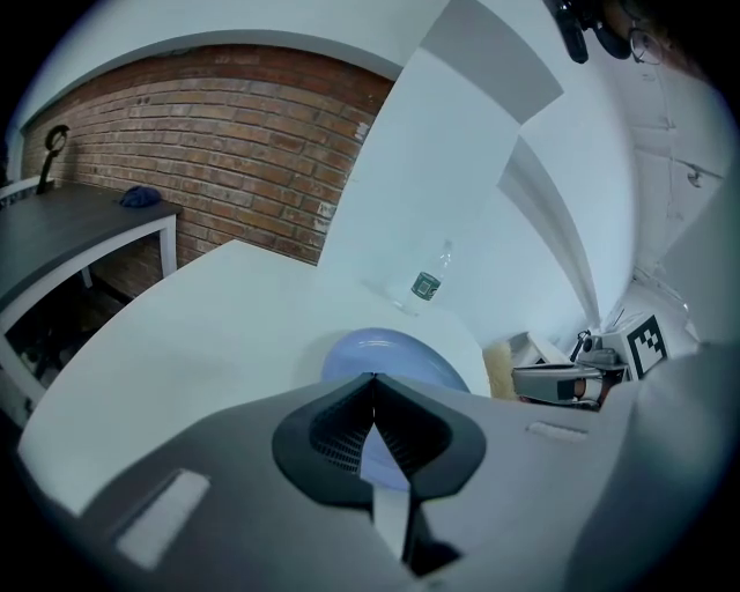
How far from the camera would you say the spot at (459, 296) is? No need to be exact. Reply in plain English.
The spot at (459, 296) has a depth from the camera of 88 cm.

From the camera's point of view, how much farther is the spot at (471, 281) than the spot at (313, 207)? No need to be exact. Reply in plain English.
With the spot at (313, 207) set to zero depth, the spot at (471, 281) sits at 26 cm.

What's the straight distance from the spot at (471, 281) over to the spot at (305, 325)? No need to be exact. Reply in plain English.
Measured in 3D, the distance from the spot at (471, 281) to the spot at (305, 325) is 85 cm.

Depth reading at the spot at (209, 306)? No need to be exact. Reply in plain English.
In this image, the depth of the spot at (209, 306) is roughly 21 cm.

